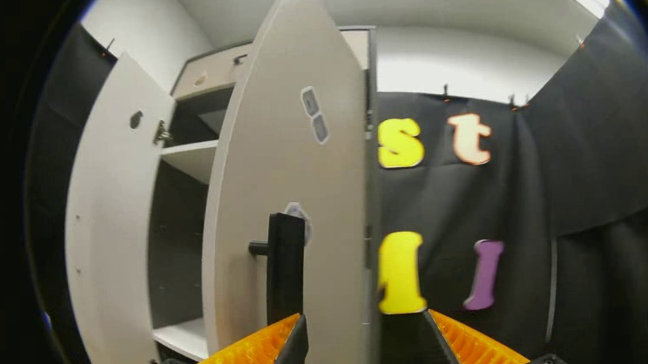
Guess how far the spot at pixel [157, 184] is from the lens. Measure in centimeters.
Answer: 50.2 centimeters
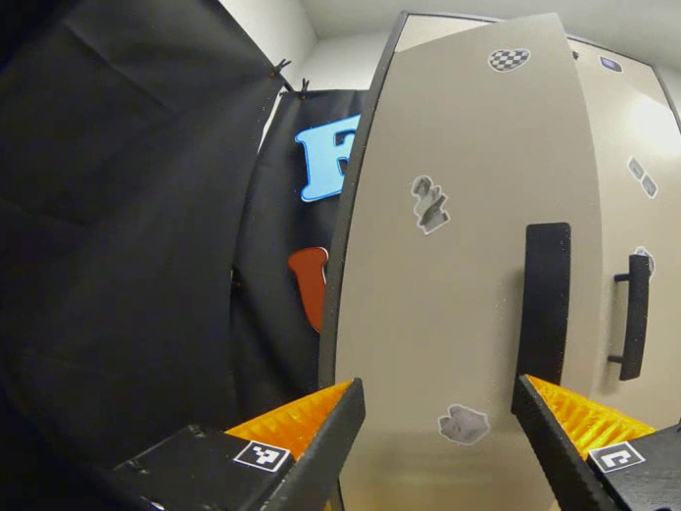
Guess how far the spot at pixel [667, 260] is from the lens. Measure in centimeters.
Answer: 23.9 centimeters
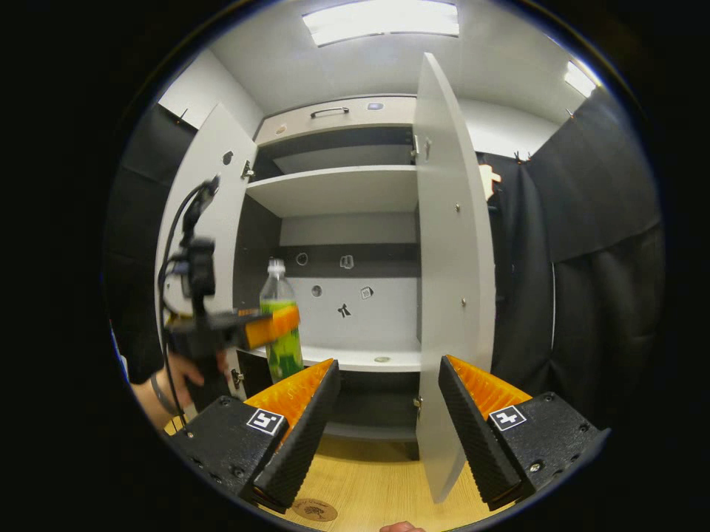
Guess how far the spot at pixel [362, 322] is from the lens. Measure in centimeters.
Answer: 68.8 centimeters
